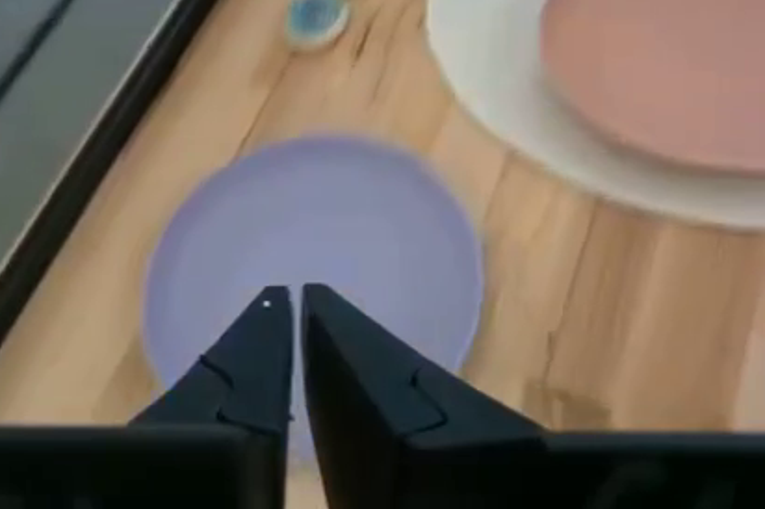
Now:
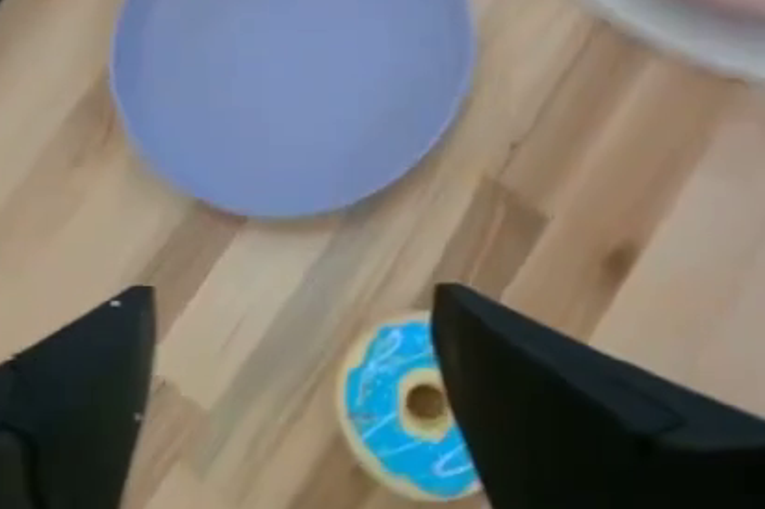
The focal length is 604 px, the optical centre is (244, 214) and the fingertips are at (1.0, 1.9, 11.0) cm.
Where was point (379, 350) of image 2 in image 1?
out of view
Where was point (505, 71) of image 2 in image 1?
[520, 267]
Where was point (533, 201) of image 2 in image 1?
[589, 395]
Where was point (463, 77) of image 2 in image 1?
[476, 284]
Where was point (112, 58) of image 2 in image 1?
[143, 322]
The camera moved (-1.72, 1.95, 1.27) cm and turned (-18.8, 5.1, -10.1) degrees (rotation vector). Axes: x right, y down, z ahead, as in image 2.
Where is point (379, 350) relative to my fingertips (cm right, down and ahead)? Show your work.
In image 1: out of view, so can't triangulate
Depth ≈ 27.9 cm
Right of the camera = (x - centre x) · depth / focal length = (379 - 244) · 27.9 / 604 = 6.2 cm
Down from the camera = (y - centre y) · depth / focal length = (350 - 214) · 27.9 / 604 = 6.3 cm
From the fingertips = (right, down, depth) - fingertips = (6.2, 6.3, 27.9) - (1.0, 1.9, 11.0) = (5.2, 4.4, 16.9) cm
Is that point where the fingertips would close? no
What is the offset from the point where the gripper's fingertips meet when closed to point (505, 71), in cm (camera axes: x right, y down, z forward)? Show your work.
In image 1: (520, 267)
Lens distortion: small
Corrected for the turn = (520, 267) rotated by (18.8, -5.1, 10.1) degrees = (465, 111)
Disparity in x = 465 - 505 = -40 px
Pixels from centre = 465 - 244 = 221 px
Depth = (focal length · move right - pixels from centre · move ahead) / disparity = (604 · (-1.72) - 221 · 1.27) / (-40) = (-1038.88 - 280.67) / (-40) = -1319.55 / (-40) = 33.0 cm
Right of the camera ≈ 14.4 cm
Down from the camera ≈ -7.9 cm
From the fingertips = (right, down, depth) - fingertips = (14.4, -7.9, 33.0) - (1.0, 1.9, 11.0) = (13.4, -9.8, 22.0) cm
Is that point where the fingertips would close? no
